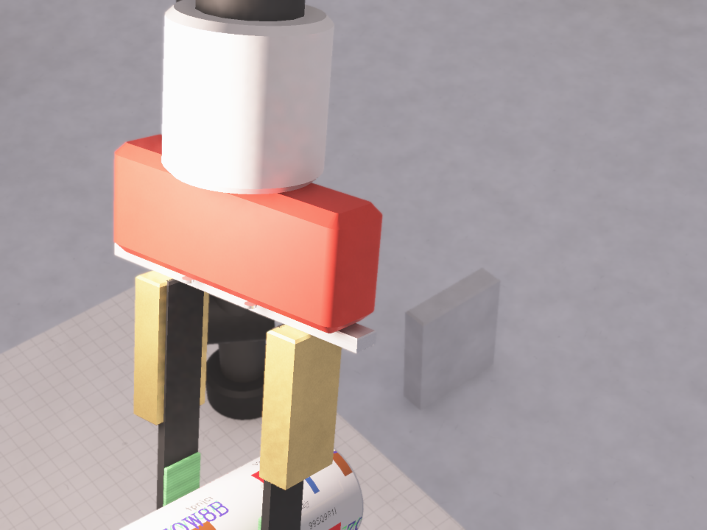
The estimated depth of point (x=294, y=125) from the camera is 472mm.
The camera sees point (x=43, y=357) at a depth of 1174mm.
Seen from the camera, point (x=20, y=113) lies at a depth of 2980mm.
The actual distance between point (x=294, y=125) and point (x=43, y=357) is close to 760mm.
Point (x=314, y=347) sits 499mm from the camera.
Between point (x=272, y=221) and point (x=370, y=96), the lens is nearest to point (x=272, y=221).
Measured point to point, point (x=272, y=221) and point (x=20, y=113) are 2625mm apart.
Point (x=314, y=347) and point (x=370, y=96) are 2552mm apart.
